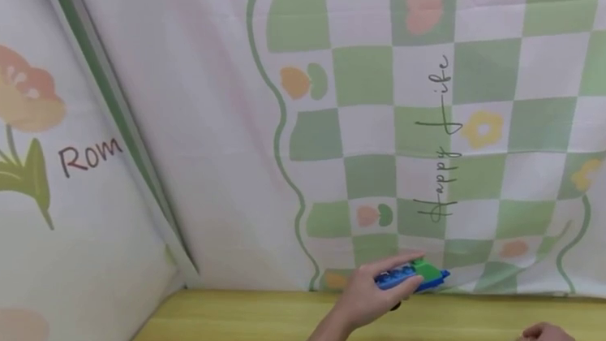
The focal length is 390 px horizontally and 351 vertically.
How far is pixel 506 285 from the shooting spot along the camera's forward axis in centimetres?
66.8

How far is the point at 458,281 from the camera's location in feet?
2.279

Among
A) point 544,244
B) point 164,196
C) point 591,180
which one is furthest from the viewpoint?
point 164,196

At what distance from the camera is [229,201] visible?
71.6 centimetres

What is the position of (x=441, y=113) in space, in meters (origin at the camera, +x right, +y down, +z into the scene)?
(0.192, -0.088, 0.529)

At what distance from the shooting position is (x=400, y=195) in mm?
630

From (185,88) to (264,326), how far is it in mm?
473

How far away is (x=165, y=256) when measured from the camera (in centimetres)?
80.9

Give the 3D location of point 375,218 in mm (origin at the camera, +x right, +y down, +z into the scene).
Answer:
(128, 94, 670)

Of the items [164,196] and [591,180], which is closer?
[591,180]

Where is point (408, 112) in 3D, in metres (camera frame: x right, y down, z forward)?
(0.148, -0.091, 0.542)

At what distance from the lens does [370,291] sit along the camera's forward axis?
1.513ft

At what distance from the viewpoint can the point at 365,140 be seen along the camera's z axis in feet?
1.935

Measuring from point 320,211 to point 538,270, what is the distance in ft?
1.399

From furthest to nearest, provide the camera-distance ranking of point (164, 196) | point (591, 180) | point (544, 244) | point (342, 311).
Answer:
point (164, 196)
point (544, 244)
point (591, 180)
point (342, 311)

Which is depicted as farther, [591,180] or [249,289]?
[249,289]

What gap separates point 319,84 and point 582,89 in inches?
13.86

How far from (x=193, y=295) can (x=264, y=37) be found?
602 mm

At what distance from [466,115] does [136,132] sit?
521 millimetres

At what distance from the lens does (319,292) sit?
2.675ft

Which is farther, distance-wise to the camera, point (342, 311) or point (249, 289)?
point (249, 289)

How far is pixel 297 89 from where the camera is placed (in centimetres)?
56.3

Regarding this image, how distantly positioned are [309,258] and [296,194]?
0.167 meters
